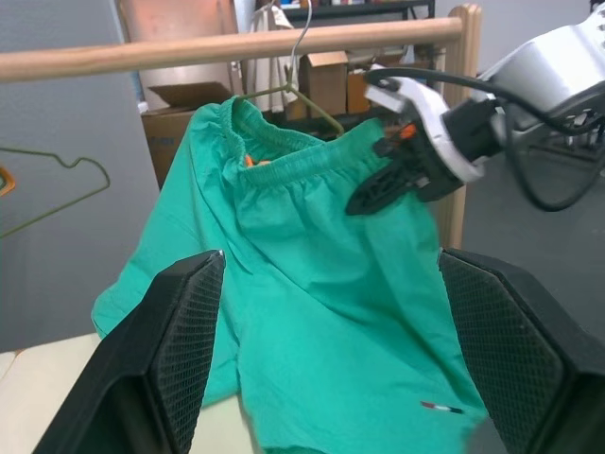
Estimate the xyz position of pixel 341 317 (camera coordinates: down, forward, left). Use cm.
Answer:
(9.1, 38.3, -4.1)

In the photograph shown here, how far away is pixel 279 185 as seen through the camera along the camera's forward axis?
14.38 inches

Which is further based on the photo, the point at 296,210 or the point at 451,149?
the point at 296,210

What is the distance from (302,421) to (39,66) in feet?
1.376

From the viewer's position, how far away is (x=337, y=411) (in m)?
0.307

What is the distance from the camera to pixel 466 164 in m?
0.257

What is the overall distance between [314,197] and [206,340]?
0.271 meters

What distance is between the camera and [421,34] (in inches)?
17.21

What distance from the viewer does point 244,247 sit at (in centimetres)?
40.1

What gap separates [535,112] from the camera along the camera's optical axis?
22.4cm

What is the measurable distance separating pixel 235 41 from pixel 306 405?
1.198 ft

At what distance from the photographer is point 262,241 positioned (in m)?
0.399

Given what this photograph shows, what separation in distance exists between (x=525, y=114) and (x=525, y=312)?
0.688ft

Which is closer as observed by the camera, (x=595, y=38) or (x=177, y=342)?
(x=177, y=342)

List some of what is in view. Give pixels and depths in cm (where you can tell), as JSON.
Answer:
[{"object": "wooden rail", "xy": [143, 56], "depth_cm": 37.9}, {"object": "teal-green shorts", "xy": [312, 285], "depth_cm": 39.2}, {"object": "olive wire hanger", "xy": [318, 109]}]

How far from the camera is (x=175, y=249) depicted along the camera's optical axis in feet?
1.268

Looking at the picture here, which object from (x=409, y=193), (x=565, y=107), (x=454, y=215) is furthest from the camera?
(x=454, y=215)

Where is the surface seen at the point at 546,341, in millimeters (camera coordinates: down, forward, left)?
(19, 63, -42)
